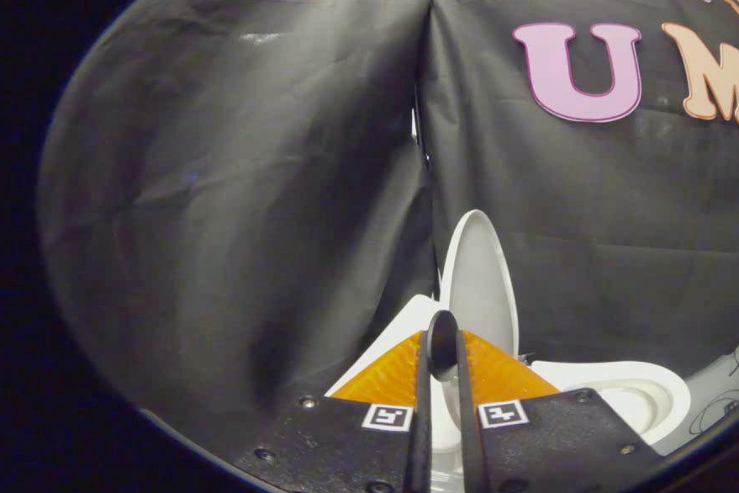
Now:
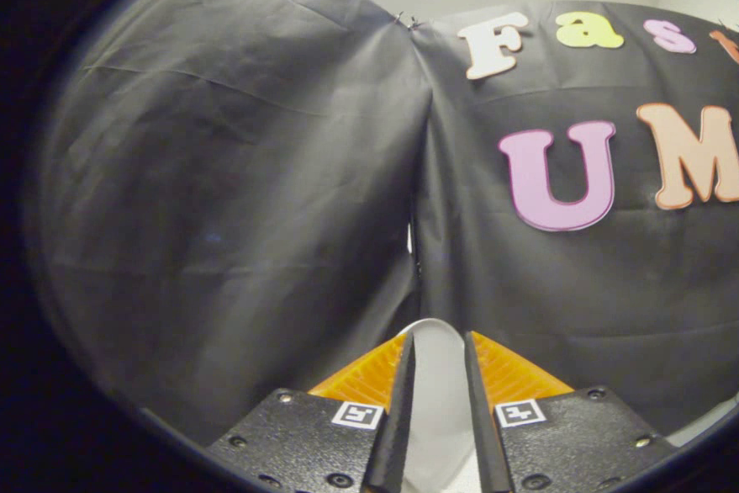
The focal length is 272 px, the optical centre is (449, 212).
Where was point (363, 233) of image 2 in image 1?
[363, 119]
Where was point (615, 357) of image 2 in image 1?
[638, 269]
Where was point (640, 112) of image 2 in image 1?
[664, 26]
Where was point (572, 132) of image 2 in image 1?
[596, 29]
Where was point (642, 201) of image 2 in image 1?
[669, 106]
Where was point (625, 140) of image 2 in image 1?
[650, 48]
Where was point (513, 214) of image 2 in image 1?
[531, 100]
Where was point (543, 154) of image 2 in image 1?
[564, 45]
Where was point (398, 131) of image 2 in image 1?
[399, 14]
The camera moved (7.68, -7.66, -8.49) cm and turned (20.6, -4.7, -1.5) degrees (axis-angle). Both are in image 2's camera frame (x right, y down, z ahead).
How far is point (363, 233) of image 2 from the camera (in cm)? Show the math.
In image 1: (363, 119)
Lens distortion: too large to triangulate
Depth ≈ 57.3 cm
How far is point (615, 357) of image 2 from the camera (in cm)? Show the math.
In image 1: (638, 269)
Lens distortion: too large to triangulate
Depth ≈ 48.6 cm
